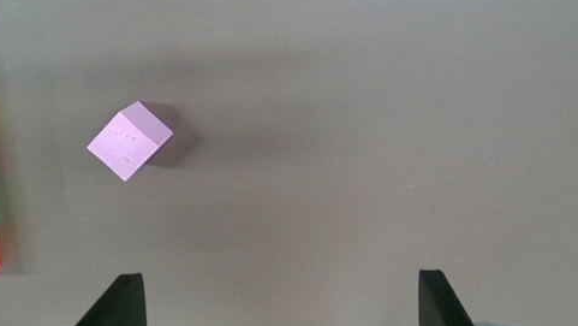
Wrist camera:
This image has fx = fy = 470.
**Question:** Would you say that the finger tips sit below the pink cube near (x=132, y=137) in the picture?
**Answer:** yes

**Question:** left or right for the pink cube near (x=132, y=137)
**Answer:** left

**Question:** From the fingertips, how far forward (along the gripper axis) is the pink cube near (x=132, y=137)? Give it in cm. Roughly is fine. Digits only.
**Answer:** 37

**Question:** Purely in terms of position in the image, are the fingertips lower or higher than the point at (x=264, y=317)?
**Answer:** higher

